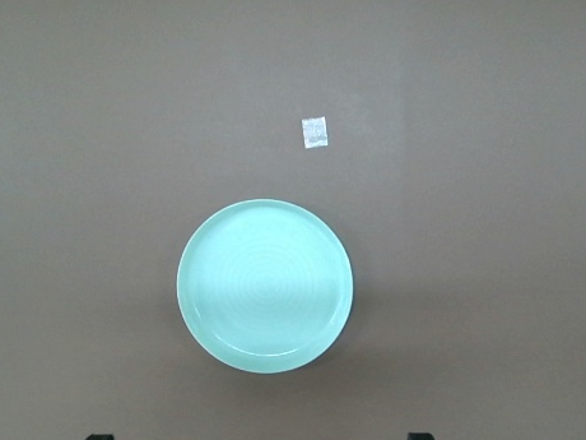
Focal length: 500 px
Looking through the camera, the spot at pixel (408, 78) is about 51.0 centimeters away.
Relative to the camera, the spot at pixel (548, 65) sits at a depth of 50.4 centimeters.
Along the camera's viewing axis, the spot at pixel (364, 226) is 52.1 centimeters out.
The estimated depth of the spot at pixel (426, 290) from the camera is 52.2 centimeters.
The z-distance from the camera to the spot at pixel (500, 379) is 52.4 centimeters.
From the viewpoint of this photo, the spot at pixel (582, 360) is 51.9 centimeters away.
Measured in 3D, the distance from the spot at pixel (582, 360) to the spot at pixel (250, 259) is 37.5 centimeters.
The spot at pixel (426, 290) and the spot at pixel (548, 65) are 25.6 centimeters apart.
